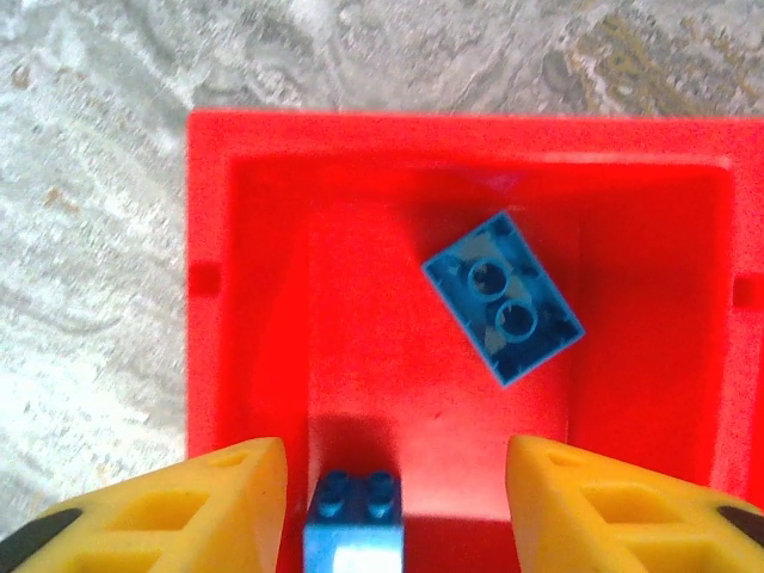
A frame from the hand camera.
- Relative to the gripper, how far over to the left or right is the red tray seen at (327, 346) (centimeters)?
- The side-to-side move that centers the gripper on the red tray is 2.4 centimeters left.
- How far the fingers are from the blue lego seen at (497, 289) (centimeters)?
- The distance from the fingertips to the blue lego seen at (497, 289) is 7.5 centimeters.
- Along the line the hand is pointing, how far ahead of the fingertips does the red tray lie (centimeters)?
- Projected onto the approach axis, the distance from the fingertips to the red tray comes to 7.8 centimeters.
